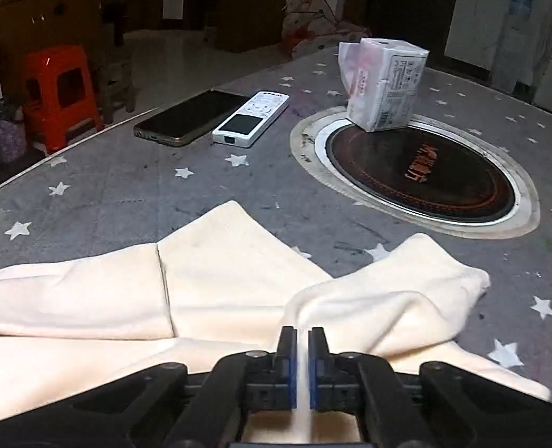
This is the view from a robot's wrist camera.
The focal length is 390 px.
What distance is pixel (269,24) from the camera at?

Around 372.3 cm

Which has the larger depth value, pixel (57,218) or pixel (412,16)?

Pixel (412,16)

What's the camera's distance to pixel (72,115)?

Around 175.9 cm

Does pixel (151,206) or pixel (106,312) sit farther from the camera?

Pixel (151,206)

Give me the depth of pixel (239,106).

Around 49.7 cm

